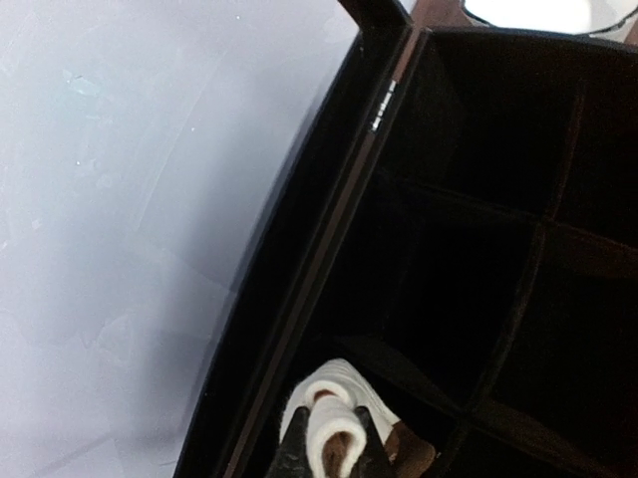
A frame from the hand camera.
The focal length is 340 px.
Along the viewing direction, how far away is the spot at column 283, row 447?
7 centimetres
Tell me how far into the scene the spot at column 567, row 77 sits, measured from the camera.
11 centimetres
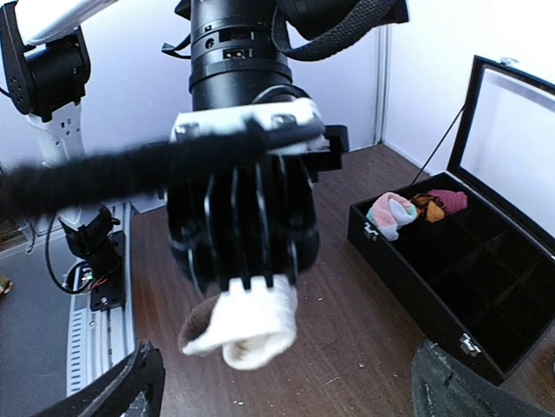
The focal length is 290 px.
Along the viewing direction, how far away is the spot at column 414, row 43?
60 centimetres
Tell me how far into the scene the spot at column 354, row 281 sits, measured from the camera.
45 centimetres
